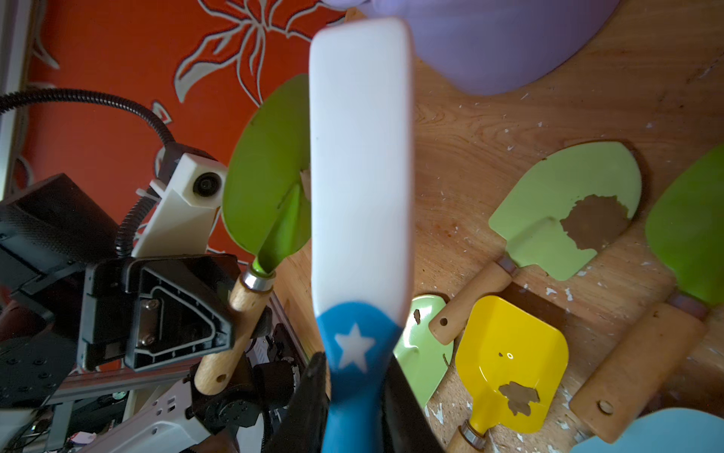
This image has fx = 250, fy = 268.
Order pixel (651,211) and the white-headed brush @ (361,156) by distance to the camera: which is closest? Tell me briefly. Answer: The closer one is the white-headed brush @ (361,156).
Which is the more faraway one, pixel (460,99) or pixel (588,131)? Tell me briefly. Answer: Probably pixel (460,99).
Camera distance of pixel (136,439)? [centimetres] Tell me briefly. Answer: Estimated at 28.7 centimeters.
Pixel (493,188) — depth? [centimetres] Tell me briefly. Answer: Roughly 24.5 centimeters from the viewpoint.
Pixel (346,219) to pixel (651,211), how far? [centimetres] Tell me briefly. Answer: About 21.3 centimeters, straight-line.
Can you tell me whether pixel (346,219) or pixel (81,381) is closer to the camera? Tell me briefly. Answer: I'd say pixel (346,219).
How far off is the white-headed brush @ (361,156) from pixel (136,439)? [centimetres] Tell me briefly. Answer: 41.4 centimeters
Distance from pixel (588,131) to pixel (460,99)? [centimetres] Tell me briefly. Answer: Roughly 12.7 centimeters in a straight line.
